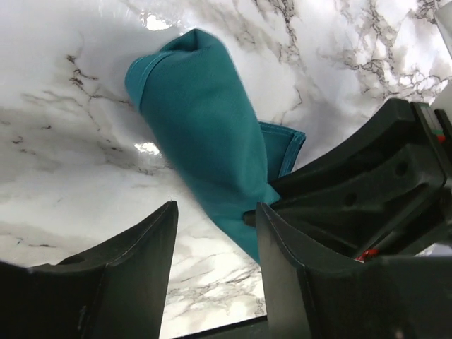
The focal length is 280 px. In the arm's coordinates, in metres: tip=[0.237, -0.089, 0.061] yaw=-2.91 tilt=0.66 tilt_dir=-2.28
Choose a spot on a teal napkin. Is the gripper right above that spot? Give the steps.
Teal napkin: at (186, 88)
Where the gripper would land: (194, 186)
Error right in the picture ≈ -0.004 m
Error up in the picture ≈ 0.060 m
Picture right, in the arm's axes = (cos(yaw), sin(yaw)) = (cos(-2.91), sin(-2.91)) = (-0.973, -0.230)
Picture up, in the arm's axes = (-sin(yaw), cos(yaw)) = (0.230, -0.973)
Move = error right · picture right + error up · picture up = -0.004 · (-0.973, -0.230) + 0.060 · (0.230, -0.973) = (0.018, -0.057) m
Goal = tip + move = (0.237, -0.089) + (0.018, -0.057) = (0.255, -0.146) m
Length of the move = √(0.018² + (-0.057)²) = 0.060 m
Lined up (within 0.02 m)? 0.060 ≥ 0.02, so no
